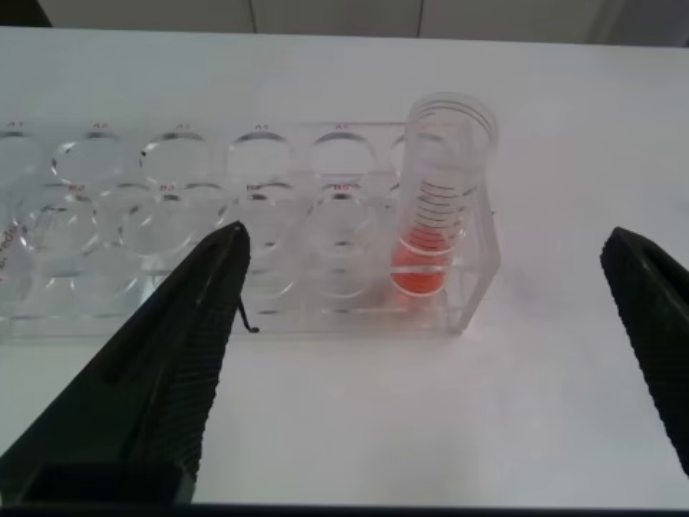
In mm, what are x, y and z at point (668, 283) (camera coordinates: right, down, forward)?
(68, 5, 91)

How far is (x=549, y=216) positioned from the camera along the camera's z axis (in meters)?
0.273

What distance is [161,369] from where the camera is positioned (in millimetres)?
78

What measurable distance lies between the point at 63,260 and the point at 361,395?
139 mm

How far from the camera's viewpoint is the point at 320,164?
0.699ft

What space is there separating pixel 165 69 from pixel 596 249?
1.034 ft

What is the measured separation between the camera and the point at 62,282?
0.207m

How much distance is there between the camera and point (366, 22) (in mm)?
1075

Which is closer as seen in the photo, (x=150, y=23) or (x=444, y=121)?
(x=444, y=121)

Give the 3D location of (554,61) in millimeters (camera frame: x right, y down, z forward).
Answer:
(164, -154, 347)

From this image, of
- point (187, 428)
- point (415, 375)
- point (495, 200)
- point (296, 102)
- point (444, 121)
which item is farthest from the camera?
point (296, 102)

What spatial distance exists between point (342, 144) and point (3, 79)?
0.272 m

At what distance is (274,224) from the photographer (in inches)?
7.79

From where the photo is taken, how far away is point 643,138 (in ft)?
1.002

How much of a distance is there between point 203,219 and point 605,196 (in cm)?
23.9

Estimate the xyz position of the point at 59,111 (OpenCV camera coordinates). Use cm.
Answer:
(-18.8, -9.8, 32.1)

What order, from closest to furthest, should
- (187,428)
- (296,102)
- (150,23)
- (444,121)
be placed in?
(187,428), (444,121), (296,102), (150,23)

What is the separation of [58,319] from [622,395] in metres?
0.283

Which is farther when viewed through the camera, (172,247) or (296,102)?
(296,102)

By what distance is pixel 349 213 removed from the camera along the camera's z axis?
20.1 cm

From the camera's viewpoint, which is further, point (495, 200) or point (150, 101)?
point (150, 101)

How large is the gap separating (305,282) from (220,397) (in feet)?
0.221

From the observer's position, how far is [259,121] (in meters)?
0.315
